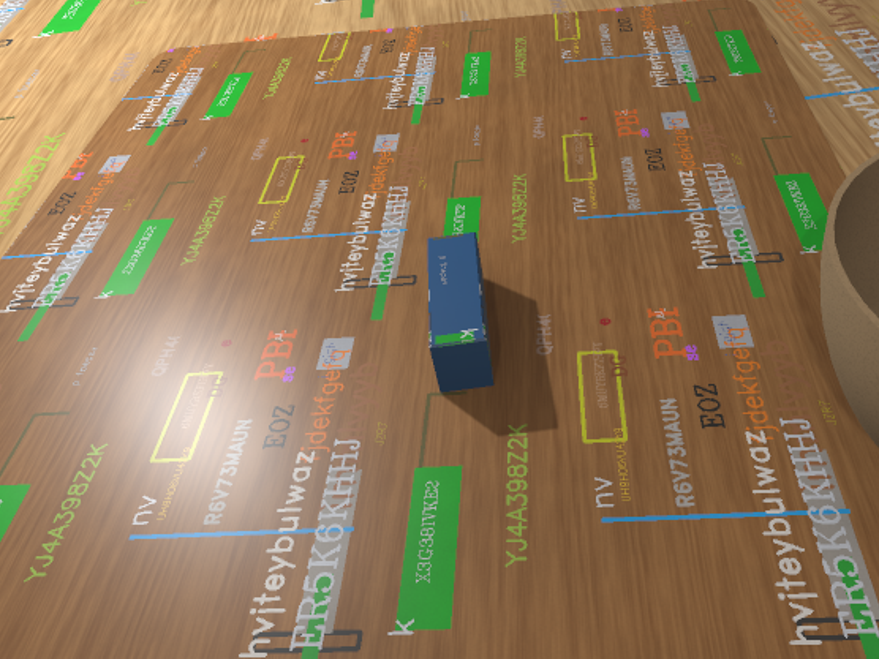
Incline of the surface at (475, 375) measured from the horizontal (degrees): 90
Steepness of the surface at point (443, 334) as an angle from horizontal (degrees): 0
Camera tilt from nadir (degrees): 46
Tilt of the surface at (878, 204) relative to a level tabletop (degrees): 82
